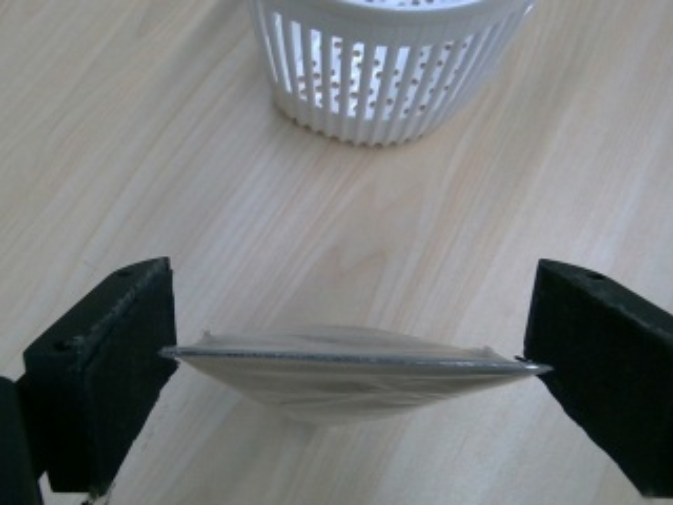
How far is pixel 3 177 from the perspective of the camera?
0.760 ft

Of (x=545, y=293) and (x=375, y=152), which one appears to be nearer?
(x=545, y=293)

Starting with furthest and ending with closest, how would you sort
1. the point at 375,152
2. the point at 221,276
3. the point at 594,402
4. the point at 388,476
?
the point at 375,152, the point at 221,276, the point at 388,476, the point at 594,402

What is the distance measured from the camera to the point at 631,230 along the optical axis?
23.6 centimetres

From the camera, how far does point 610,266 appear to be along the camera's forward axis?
0.230 meters

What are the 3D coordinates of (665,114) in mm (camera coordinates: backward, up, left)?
(-255, 74, -177)

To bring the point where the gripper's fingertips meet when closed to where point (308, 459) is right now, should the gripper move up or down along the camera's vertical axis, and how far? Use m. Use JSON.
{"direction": "down", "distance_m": 0.084}

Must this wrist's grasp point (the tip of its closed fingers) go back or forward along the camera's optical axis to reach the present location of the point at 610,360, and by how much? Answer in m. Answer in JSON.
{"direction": "back", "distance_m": 0.034}

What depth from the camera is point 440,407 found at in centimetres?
20.9

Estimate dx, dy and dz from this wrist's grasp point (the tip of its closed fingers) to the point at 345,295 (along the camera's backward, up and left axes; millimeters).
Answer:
(-107, -13, -1)

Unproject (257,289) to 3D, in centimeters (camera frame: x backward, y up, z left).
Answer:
(-22.0, -1.8, 3.9)

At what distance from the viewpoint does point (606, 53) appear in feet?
0.869

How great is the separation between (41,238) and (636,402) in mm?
249

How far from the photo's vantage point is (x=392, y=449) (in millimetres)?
203

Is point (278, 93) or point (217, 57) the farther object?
point (217, 57)

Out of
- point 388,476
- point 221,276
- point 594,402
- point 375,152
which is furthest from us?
point 375,152

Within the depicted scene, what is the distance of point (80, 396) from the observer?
64 mm

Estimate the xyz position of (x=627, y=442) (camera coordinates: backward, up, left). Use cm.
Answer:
(-7.7, -3.1, -4.8)

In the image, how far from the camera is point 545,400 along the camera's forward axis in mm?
211

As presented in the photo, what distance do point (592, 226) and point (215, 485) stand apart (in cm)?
21.8

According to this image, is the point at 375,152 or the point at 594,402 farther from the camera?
the point at 375,152

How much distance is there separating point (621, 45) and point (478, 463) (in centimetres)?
24.2

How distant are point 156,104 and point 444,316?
19.0 centimetres

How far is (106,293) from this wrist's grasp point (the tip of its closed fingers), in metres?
0.056

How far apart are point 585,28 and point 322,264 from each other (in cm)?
20.7

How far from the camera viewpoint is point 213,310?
217mm

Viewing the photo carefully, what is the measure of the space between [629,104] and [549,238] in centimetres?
9.4
